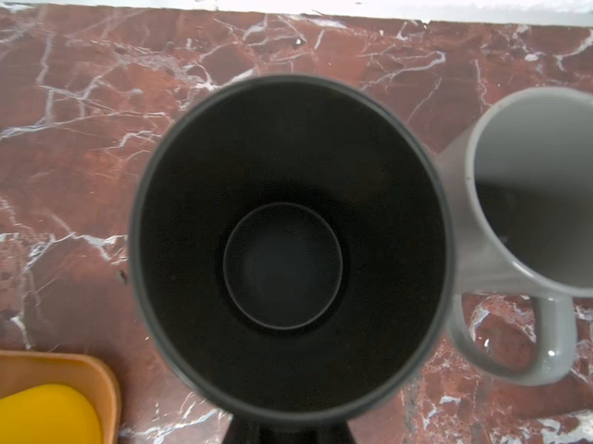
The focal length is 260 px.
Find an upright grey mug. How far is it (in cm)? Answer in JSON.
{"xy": [567, 193], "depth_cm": 13.0}
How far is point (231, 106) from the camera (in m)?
0.073
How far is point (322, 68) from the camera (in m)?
0.243
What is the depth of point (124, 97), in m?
0.236
